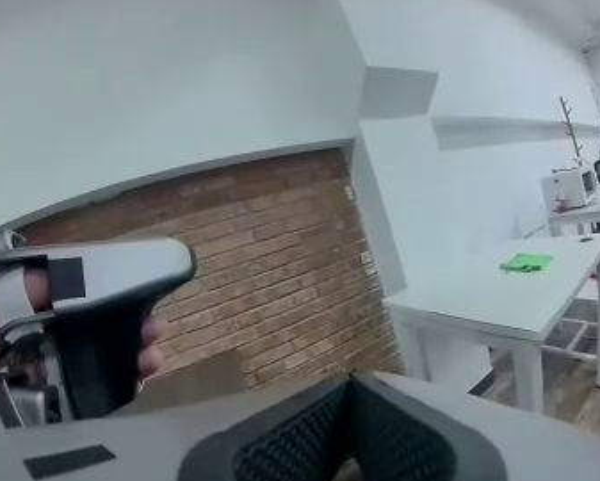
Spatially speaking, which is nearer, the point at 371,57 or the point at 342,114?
the point at 371,57

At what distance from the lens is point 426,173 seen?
1065mm

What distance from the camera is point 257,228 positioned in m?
1.042

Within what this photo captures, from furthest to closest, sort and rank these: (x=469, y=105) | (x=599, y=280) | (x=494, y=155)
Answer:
1. (x=494, y=155)
2. (x=469, y=105)
3. (x=599, y=280)

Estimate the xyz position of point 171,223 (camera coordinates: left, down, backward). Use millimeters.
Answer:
(461, -60, -952)

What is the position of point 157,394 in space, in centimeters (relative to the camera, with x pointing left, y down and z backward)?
(46.2, 47.6, -76.0)

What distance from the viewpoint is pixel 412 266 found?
101.2cm

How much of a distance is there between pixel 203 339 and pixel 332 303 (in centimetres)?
51.8

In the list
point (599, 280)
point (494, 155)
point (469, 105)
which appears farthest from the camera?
point (494, 155)

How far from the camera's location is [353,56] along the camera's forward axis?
2.870 ft

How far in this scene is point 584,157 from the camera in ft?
6.506

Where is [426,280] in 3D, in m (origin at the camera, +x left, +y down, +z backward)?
(-0.494, 0.161, -0.980)

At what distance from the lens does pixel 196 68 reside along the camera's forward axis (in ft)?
2.874

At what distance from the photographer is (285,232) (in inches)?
42.25

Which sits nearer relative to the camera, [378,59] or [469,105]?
[378,59]

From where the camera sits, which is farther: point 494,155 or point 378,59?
point 494,155

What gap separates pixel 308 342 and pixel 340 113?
0.943 metres

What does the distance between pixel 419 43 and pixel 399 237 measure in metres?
0.854

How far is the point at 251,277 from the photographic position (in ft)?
3.352

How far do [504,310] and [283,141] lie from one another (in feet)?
2.870

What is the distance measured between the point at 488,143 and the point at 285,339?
1771mm

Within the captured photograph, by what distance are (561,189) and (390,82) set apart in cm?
138.4

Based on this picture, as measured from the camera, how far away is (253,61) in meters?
0.939
